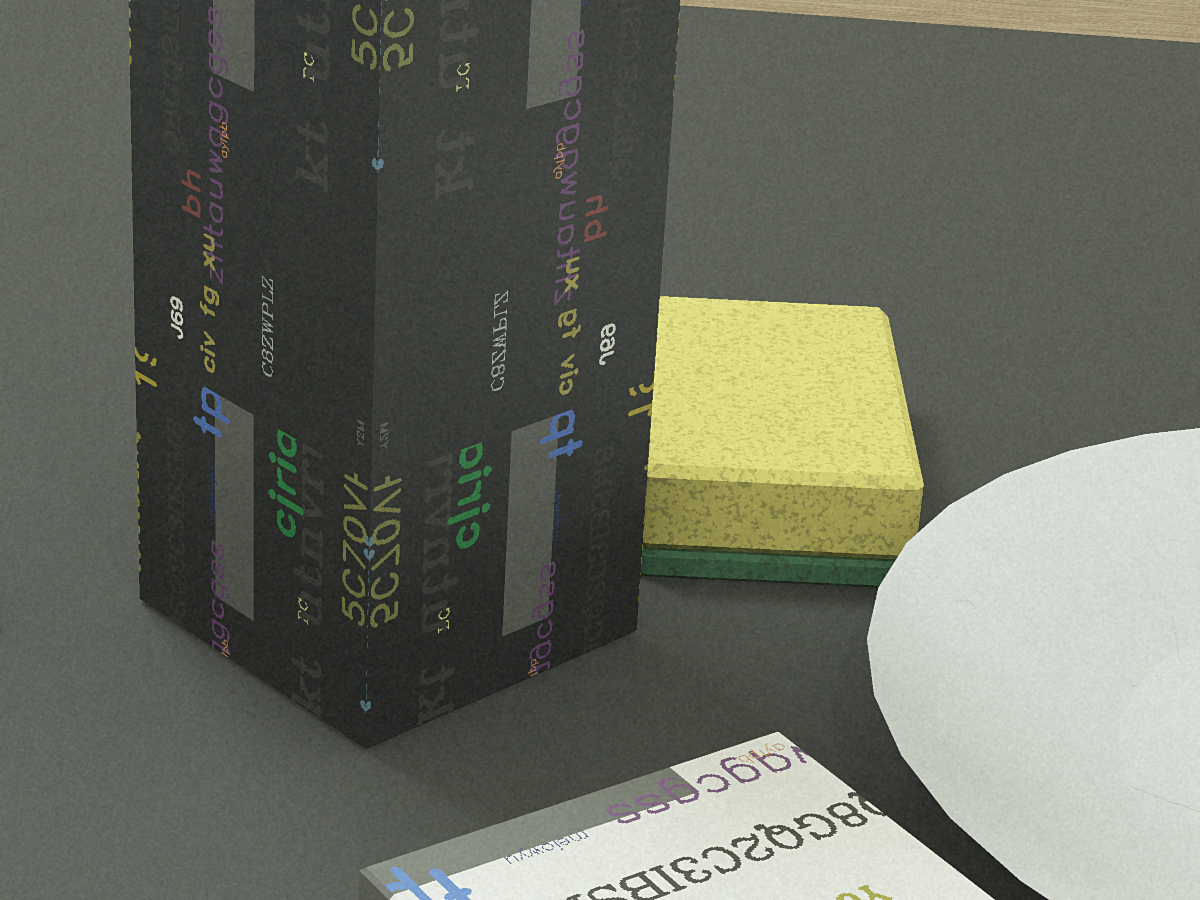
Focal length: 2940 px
What's the range from the camera to the sponge at x=778, y=445? Report lengths in millimetres.
Around 585 mm.
How much extra depth does the surface at x=923, y=387 have over the surface at x=588, y=230? Report lengths in millimetres.
Around 158 mm.
In this picture, how far from the camera is the surface at x=764, y=459? Report lengths in millimetres.
Around 579 mm.
Tell me how far it is between the sponge at x=778, y=445 and the surface at x=832, y=728. Report lengths in millimetres.
Around 70 mm.
Which is closer: the surface at x=802, y=785, the surface at x=832, y=728?
The surface at x=802, y=785.
